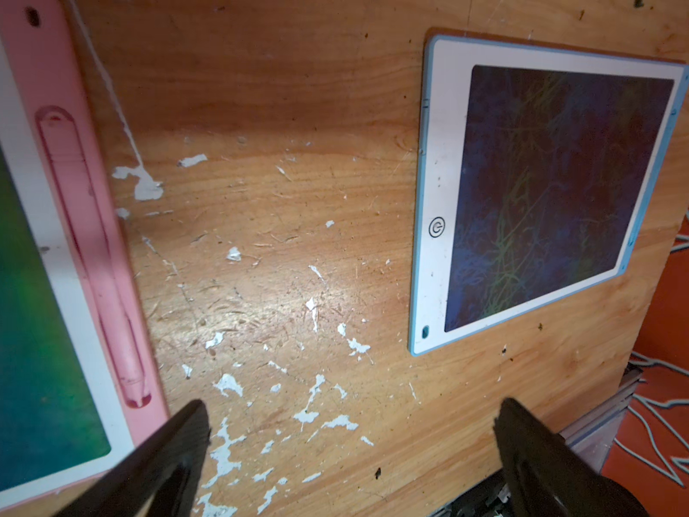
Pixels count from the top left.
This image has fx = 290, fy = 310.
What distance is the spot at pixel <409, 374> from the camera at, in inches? Around 8.9 in.
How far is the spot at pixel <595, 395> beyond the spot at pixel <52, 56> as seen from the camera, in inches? by 12.6 in
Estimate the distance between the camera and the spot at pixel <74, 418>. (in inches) 5.3 in or so.
